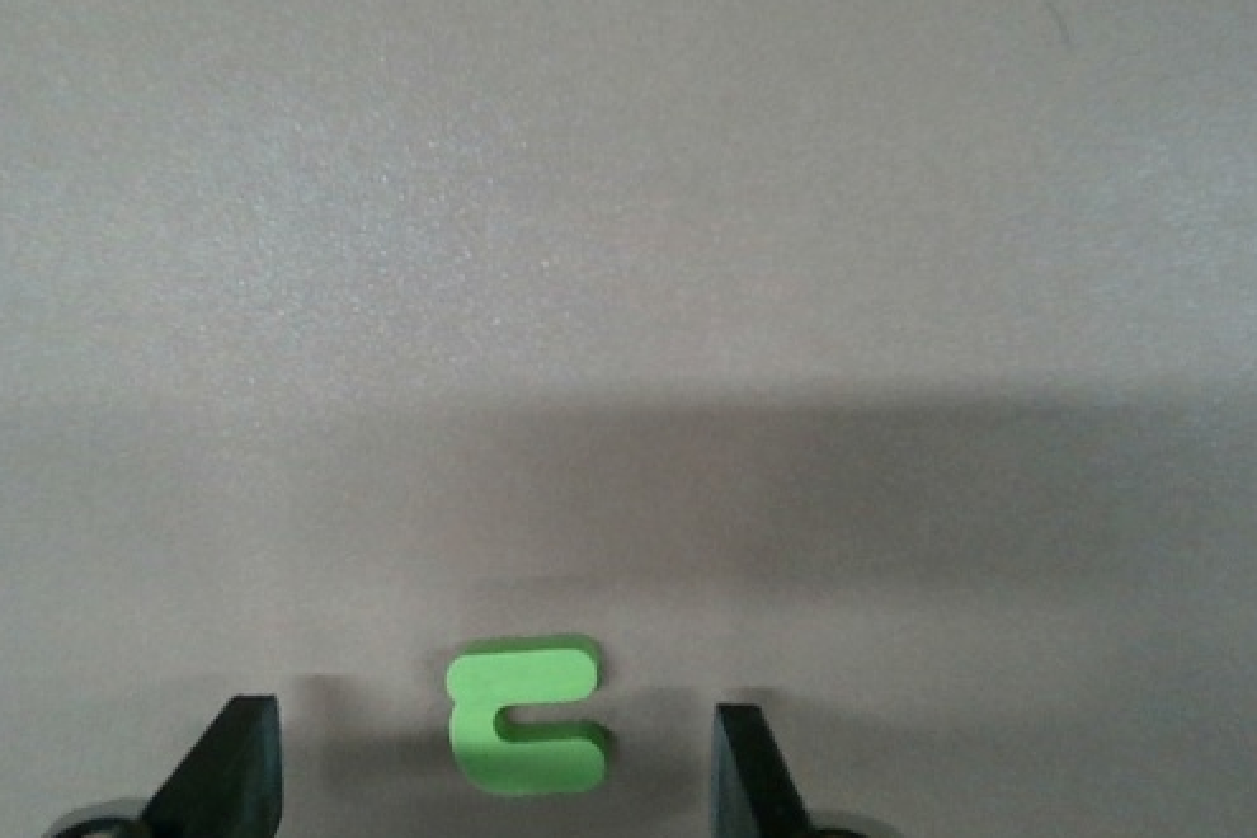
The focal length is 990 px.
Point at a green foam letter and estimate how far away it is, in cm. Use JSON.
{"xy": [511, 760], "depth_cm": 15.6}
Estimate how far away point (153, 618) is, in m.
0.17
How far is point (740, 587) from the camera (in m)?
0.16
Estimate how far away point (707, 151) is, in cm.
15.9
